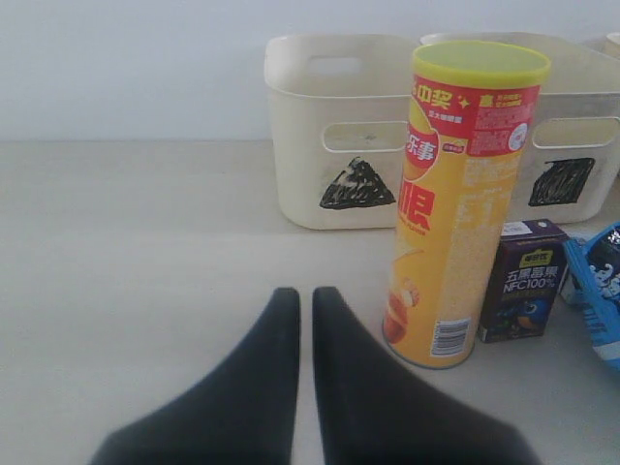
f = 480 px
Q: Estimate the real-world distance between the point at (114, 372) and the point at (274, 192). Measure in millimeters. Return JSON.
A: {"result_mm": 277}
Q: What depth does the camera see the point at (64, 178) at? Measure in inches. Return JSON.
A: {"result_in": 23.1}
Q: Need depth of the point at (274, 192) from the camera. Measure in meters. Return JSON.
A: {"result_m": 0.557}
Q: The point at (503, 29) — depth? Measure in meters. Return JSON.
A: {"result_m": 0.615}
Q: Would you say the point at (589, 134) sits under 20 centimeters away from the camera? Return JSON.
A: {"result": false}
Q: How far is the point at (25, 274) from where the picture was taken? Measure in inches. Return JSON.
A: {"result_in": 16.7}
